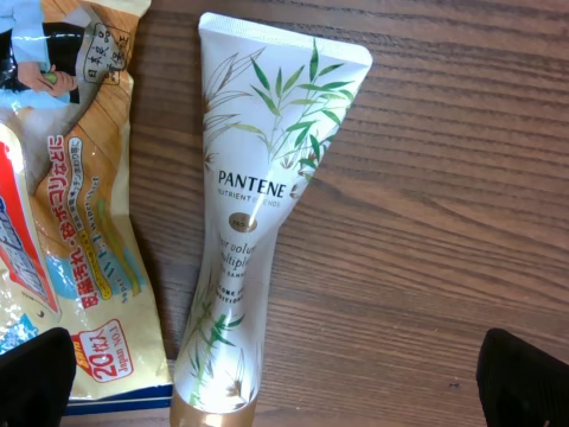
If a vertical crop line were drawn between the tube at (282, 76) and the packet at (11, 83), which side, right or left, should you keep to retain the packet at (11, 83)? Answer in JSON. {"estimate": "left"}
Which horizontal direction in the camera image points from the tube at (282, 76) toward the packet at (11, 83): left or right? Answer in JSON. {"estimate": "left"}
